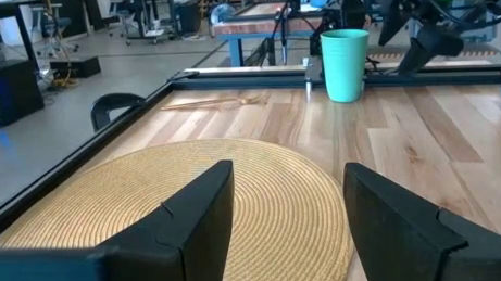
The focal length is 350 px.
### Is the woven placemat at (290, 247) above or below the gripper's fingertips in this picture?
The woven placemat at (290, 247) appears below the gripper's fingertips in the picture.

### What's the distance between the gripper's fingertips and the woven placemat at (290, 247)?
The woven placemat at (290, 247) is 9.3 inches away.

